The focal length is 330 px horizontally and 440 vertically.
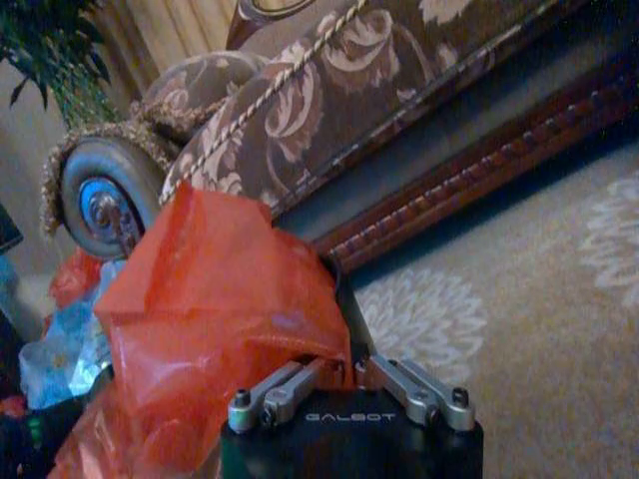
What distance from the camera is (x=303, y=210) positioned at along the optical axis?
776 mm

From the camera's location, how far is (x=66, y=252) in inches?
80.87

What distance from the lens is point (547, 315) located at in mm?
486

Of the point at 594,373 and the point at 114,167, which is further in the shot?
the point at 114,167

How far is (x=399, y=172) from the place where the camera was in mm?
716

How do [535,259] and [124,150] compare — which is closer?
[535,259]

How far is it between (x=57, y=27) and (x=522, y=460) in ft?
7.248

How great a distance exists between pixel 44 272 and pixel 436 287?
7.594ft

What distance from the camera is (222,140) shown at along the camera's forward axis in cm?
69.0

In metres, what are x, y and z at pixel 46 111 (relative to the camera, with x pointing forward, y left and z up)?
(1.974, 1.712, 0.626)

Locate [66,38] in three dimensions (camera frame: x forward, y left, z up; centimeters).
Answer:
(161.8, 130.2, 78.9)

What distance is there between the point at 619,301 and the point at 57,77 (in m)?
2.219

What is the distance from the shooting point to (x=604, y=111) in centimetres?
61.3

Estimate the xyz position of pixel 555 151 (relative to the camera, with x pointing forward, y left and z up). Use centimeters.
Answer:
(63.7, -45.7, 14.2)

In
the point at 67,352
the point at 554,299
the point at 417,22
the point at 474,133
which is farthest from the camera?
the point at 67,352

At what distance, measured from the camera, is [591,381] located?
38.7 centimetres

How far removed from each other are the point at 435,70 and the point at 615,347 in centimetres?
39.8

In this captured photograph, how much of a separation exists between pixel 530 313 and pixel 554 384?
11.6cm

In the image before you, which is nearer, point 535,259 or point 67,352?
point 535,259

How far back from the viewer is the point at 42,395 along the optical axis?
37.85 inches

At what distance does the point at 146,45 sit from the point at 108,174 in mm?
1796

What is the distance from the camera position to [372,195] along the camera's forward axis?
2.429ft

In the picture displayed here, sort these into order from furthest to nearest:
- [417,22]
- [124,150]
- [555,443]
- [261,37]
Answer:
1. [261,37]
2. [124,150]
3. [417,22]
4. [555,443]
